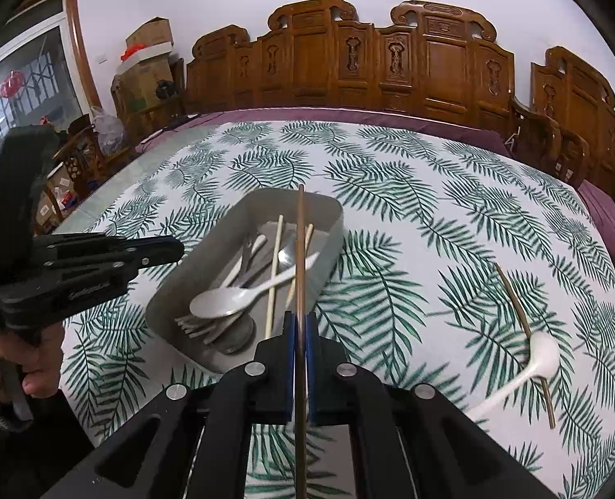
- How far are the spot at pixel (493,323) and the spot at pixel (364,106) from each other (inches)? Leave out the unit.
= 47.4
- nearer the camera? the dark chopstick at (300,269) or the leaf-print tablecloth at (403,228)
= dark chopstick
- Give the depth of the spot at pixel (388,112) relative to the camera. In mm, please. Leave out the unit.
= 1057
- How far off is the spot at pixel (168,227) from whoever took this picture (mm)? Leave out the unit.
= 362
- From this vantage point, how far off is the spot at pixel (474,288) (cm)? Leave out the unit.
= 22.7
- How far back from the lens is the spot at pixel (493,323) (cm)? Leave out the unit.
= 19.5
